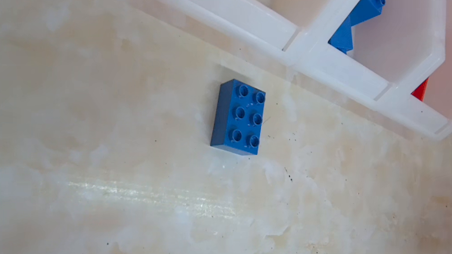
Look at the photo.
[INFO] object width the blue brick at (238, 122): 1.4 inches
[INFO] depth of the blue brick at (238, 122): 8.9 inches
